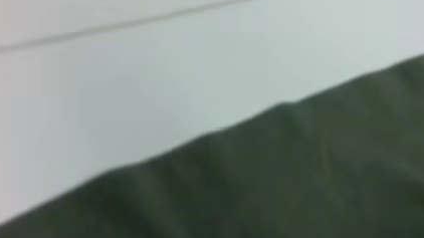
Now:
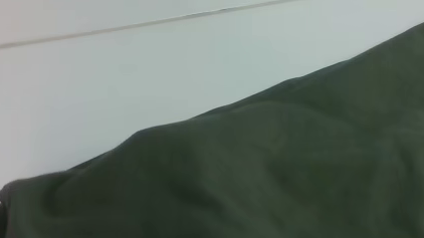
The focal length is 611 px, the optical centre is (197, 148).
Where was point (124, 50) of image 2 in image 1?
[107, 54]
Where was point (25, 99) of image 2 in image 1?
[9, 116]
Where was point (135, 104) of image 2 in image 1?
[117, 121]
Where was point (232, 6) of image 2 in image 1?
out of view
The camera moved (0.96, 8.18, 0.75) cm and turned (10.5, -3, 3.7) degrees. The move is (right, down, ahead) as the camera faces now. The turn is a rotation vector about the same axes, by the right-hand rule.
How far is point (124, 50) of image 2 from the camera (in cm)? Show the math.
In image 1: (107, 54)
Lens distortion: small
With the camera's turn undone = (107, 54) rotated by (-10.5, 3, -3.7) degrees = (138, 172)
Disparity in y = 172 − 50 = 122 px
Pixels from centre = 172 − 148 = 24 px
Depth = (focal length × move down − pixels from centre × move ahead) / disparity = (611 × 8.18 − 24 × 0.75) / 122 = (4997.98 − 18) / 122 = 4979.98 / 122 = 40.8 cm
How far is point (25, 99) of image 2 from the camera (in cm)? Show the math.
In image 1: (9, 116)
Lens distortion: small
With the camera's turn undone = (9, 116) rotated by (-10.5, 3, -3.7) degrees = (44, 239)
Disparity in y = 239 − 99 = 140 px
Pixels from centre = 239 − 148 = 91 px
Depth = (focal length × move down − pixels from centre × move ahead) / disparity = (611 × 8.18 − 91 × 0.75) / 140 = (4997.98 − 68.25) / 140 = 4929.73 / 140 = 35.2 cm
